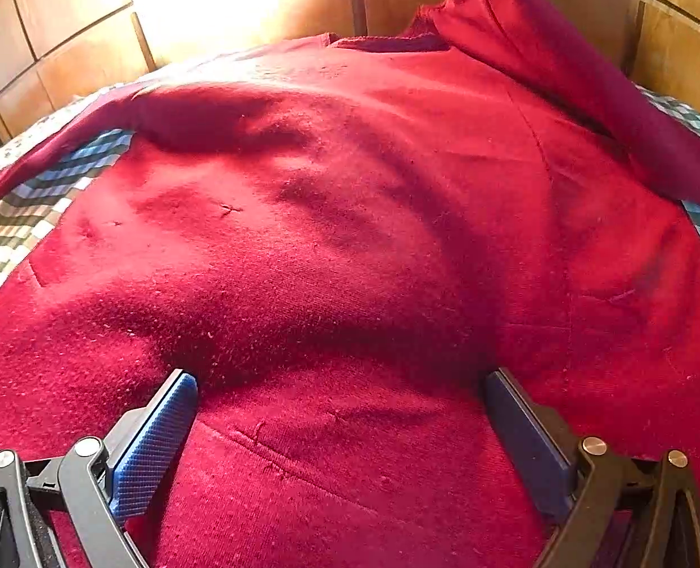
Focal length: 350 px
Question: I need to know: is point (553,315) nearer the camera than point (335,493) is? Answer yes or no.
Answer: No

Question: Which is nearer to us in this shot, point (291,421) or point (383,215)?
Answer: point (291,421)

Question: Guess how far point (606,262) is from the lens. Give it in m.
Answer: 0.107

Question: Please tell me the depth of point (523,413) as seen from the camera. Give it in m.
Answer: 0.075

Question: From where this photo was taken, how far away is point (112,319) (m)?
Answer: 0.093

